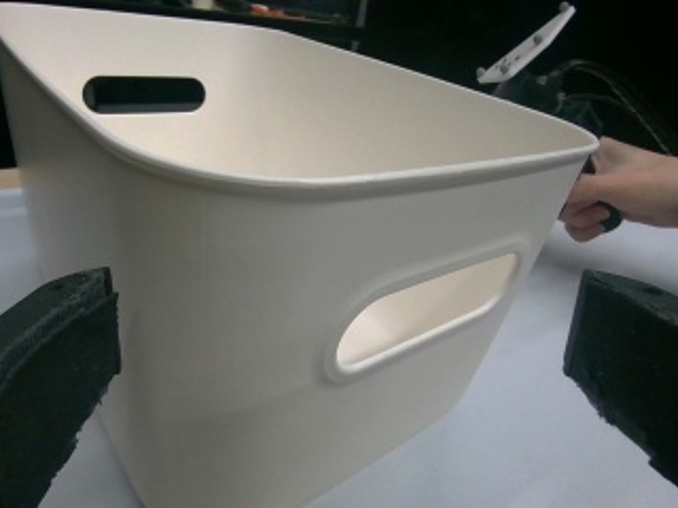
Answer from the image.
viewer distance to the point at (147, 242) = 0.099 m.
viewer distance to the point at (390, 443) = 0.212 m.
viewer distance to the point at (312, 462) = 0.168 m.
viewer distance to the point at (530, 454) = 0.236 m.
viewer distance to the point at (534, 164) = 0.140 m.
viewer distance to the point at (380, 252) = 0.119 m.
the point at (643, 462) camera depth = 0.246 m.
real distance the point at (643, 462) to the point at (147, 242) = 0.268 m.
